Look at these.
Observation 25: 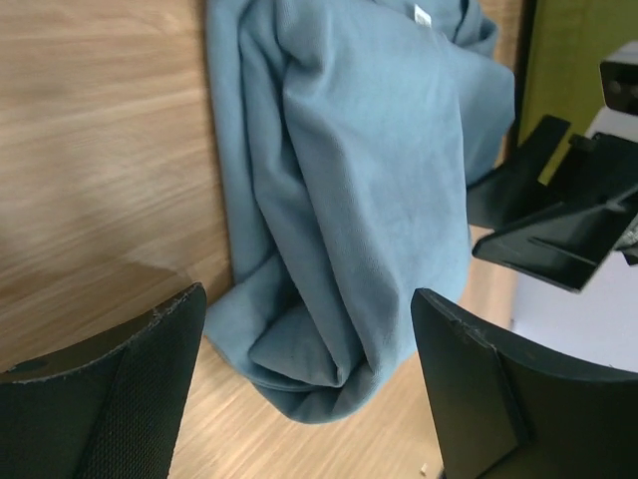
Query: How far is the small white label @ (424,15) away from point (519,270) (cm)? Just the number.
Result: 17.6
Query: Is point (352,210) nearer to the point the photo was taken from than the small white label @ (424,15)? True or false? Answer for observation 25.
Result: True
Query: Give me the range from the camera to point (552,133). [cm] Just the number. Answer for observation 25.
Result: 30.5
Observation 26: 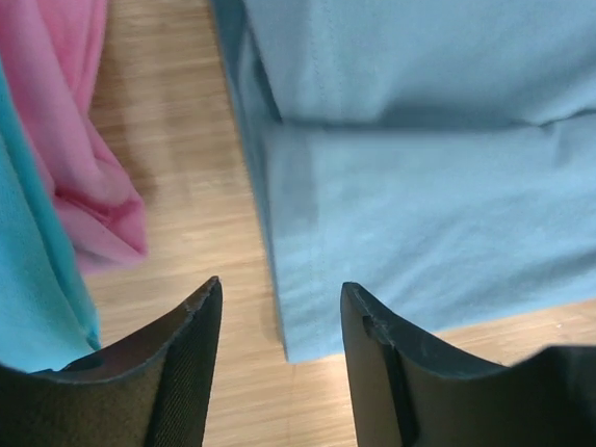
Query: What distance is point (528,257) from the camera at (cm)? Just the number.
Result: 23.0
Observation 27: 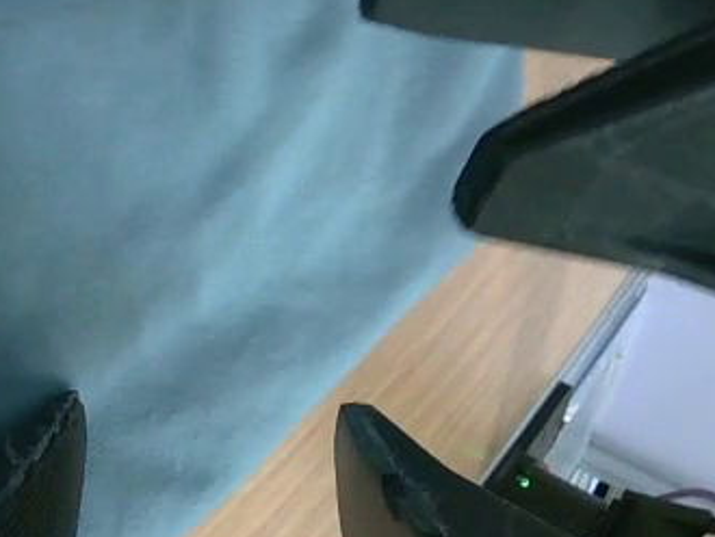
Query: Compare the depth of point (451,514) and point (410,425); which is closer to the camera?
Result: point (451,514)
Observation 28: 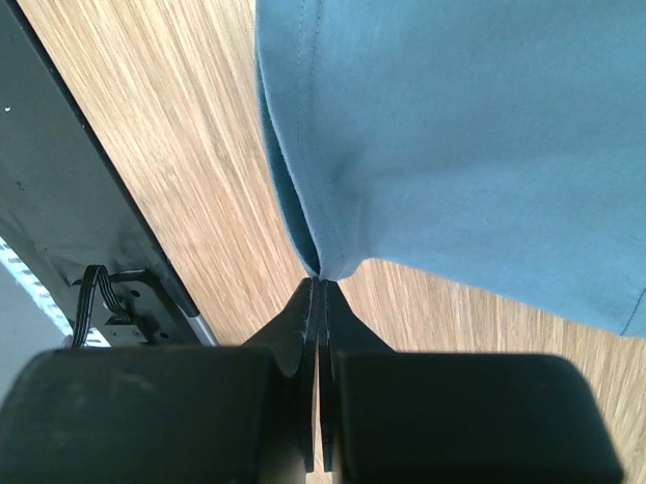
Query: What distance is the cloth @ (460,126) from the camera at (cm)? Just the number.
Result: 16.8
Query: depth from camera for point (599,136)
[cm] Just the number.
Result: 15.9
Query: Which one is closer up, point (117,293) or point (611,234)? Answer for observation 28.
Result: point (611,234)
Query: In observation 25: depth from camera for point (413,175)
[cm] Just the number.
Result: 19.3
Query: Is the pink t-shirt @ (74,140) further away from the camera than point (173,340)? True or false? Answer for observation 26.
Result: True
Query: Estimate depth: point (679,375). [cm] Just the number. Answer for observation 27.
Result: 86.2
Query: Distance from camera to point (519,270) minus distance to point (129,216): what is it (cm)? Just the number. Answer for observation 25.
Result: 13.8
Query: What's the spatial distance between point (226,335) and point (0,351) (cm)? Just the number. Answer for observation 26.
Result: 11.6
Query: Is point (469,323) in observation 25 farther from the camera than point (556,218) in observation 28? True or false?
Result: False
